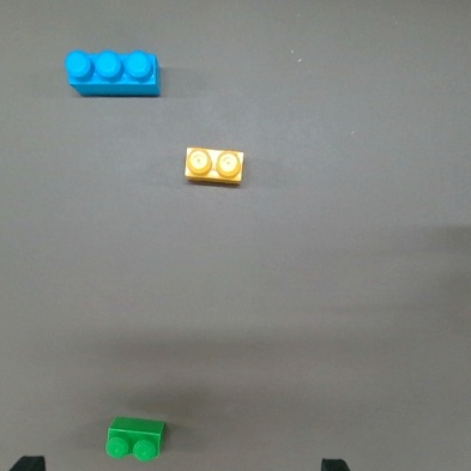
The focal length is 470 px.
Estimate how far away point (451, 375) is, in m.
0.575
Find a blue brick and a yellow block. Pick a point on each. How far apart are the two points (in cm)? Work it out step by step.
Blue brick: at (106, 72), depth ≈ 47.8 cm
Yellow block: at (219, 167), depth ≈ 49.6 cm
Offset in the image plane ≈ 15.1 cm
Depth offset = 49.6 - 47.8 = 1.8 cm
Total distance = sqrt(offset in the image plane^2 + depth offset^2) = sqrt(15.1^2 + 1.8^2) = 15.2 cm
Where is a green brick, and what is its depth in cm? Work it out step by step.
Location: (134, 436)
Opposite edges: (108, 436), (162, 442)
Apparent span = sqrt((162 - 108)^2 + (442 - 436)^2) = 54 px
Real span ≈ 6.3 cm
Depth = focal length * real span / apparent span = 470 * 6.3 / 54 = 54.8 cm
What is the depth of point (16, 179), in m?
0.542
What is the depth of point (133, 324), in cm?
56.7
